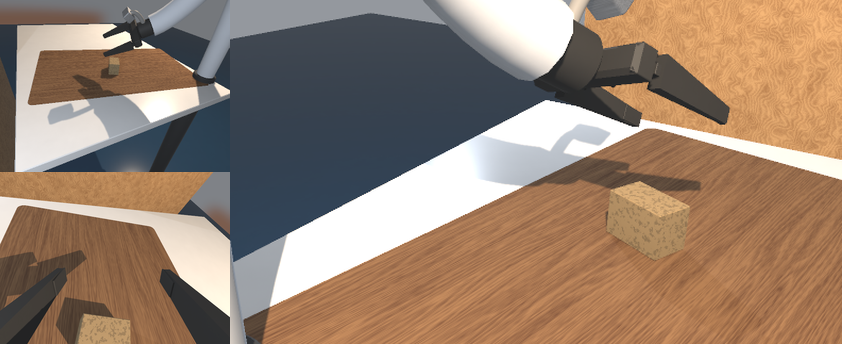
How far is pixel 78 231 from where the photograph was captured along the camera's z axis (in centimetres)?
29.9

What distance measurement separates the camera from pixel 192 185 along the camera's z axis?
682 mm

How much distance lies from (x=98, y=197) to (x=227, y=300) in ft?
1.956

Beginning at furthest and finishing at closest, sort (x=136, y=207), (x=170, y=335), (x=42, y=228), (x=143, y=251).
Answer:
(x=136, y=207) → (x=143, y=251) → (x=42, y=228) → (x=170, y=335)

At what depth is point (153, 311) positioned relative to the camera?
0.238 m

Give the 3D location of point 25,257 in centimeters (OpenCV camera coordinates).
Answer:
(-16.3, -0.2, 21.7)

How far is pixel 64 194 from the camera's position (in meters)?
0.481

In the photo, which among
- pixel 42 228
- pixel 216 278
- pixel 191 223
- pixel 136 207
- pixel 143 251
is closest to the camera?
pixel 42 228

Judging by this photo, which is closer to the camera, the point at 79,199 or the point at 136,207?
the point at 79,199

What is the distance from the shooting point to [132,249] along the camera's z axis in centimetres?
32.5

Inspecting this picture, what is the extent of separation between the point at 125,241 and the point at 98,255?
99 millimetres

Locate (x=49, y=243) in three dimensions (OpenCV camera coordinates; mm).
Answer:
(-138, -32, 251)

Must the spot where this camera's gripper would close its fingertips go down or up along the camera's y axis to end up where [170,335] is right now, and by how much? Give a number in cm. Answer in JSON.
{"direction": "down", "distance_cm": 12.7}

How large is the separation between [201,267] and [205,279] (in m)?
0.045

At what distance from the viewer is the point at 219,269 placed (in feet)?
1.347

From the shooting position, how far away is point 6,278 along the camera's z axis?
0.188 m

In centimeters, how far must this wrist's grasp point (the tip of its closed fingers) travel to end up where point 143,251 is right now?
23.1

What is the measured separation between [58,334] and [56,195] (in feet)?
1.622

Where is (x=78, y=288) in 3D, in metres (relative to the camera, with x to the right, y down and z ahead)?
(-0.066, 0.056, 0.215)

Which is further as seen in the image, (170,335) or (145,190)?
(145,190)

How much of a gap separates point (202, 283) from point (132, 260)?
22.1 cm

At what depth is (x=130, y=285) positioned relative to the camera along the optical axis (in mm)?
256

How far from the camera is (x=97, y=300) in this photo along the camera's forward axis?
0.704 ft

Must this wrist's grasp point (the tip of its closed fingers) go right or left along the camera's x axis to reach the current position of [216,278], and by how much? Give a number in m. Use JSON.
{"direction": "right", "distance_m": 0.325}

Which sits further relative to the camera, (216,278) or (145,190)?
(145,190)

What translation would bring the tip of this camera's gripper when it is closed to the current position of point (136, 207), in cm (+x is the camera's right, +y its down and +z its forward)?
(12.2, -30.4, 54.5)

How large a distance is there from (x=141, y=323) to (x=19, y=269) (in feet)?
0.765
